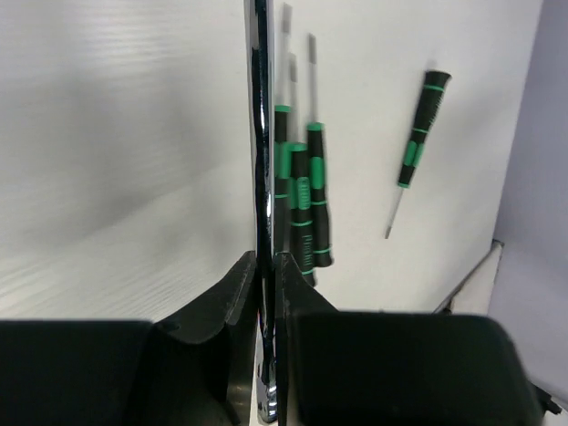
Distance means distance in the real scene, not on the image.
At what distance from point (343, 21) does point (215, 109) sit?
0.332 ft

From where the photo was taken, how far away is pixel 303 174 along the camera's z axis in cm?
21.7

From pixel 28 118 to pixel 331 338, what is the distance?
0.448 ft

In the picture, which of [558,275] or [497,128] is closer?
[497,128]

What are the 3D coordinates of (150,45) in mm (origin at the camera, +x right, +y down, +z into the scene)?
(-54, -68, 143)

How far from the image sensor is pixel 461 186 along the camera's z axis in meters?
0.422

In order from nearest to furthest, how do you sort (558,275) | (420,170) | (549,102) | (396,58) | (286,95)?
(286,95)
(396,58)
(420,170)
(549,102)
(558,275)

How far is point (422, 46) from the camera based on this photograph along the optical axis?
0.277m

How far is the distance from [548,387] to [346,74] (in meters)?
0.224

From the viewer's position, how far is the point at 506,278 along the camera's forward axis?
2.133ft

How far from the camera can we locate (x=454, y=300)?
53.2 cm

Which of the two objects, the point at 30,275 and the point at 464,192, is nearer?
the point at 30,275

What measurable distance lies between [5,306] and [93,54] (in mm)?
102

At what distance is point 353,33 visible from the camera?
221 millimetres

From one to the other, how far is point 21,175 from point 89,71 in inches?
1.78

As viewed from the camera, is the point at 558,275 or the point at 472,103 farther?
the point at 558,275

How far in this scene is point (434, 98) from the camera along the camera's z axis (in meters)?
0.291

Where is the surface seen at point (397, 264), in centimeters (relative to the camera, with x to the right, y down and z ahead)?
(11.6, 5.2, 36.4)

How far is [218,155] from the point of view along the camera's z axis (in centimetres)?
18.0

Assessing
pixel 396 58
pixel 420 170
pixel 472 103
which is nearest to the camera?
pixel 396 58

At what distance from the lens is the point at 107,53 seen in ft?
0.437

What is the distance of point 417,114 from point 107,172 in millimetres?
247

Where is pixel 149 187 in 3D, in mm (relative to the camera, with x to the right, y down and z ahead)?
(-61, -12, 160)
